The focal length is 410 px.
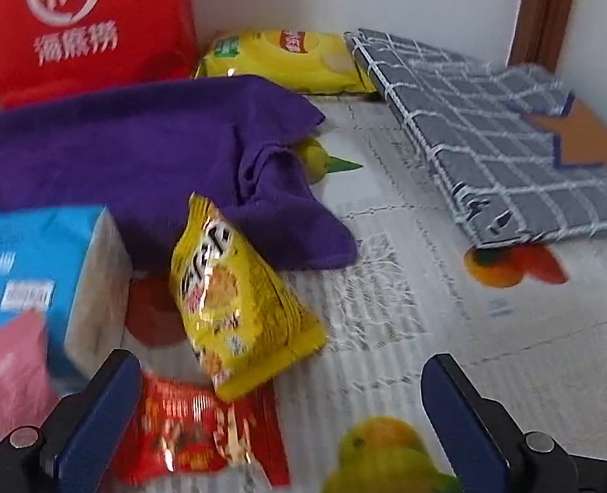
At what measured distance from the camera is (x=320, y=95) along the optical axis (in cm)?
39.9

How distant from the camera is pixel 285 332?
175mm

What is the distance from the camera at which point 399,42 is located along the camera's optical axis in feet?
1.496

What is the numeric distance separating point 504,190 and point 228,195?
187 millimetres

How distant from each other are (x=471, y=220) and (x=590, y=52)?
0.382 m

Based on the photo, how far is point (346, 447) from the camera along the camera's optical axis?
0.530 feet

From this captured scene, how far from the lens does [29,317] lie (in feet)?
0.421

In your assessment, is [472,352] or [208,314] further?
[472,352]

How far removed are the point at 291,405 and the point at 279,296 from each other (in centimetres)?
5.1

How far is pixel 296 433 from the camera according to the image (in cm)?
16.6

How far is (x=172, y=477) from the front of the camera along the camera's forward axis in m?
0.147

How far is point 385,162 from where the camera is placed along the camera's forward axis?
0.311m

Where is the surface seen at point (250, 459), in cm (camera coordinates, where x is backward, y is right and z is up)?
(-14.2, -2.0, -8.3)

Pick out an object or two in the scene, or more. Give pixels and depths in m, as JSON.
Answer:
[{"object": "flat red foil snack packet", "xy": [200, 436], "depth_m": 0.142}]

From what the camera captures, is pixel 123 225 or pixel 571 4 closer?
pixel 123 225

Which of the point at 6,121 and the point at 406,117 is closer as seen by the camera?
the point at 406,117

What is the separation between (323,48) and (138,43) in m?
0.196

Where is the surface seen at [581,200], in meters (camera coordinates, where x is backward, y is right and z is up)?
(-0.253, 0.211, 0.035)
